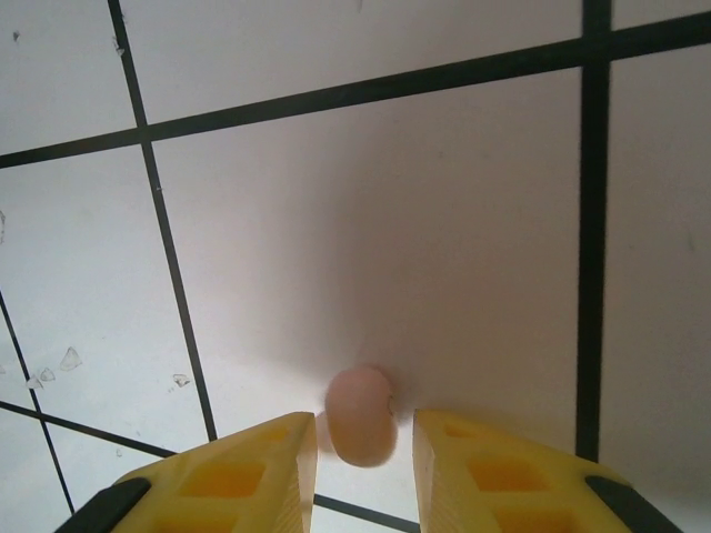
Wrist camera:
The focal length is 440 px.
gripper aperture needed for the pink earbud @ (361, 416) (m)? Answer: Measured across, the pink earbud @ (361, 416) comes to 0.015 meters.
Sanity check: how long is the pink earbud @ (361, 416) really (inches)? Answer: The span of the pink earbud @ (361, 416) along its longest direction is 0.9 inches.
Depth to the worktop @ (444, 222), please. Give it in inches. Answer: From where the picture was taken, the worktop @ (444, 222) is about 3.2 inches away.
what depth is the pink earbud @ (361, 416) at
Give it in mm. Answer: The depth of the pink earbud @ (361, 416) is 93 millimeters.
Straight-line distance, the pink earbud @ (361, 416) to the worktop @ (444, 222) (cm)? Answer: The worktop @ (444, 222) lies at a distance from the pink earbud @ (361, 416) of about 4.4 centimeters.
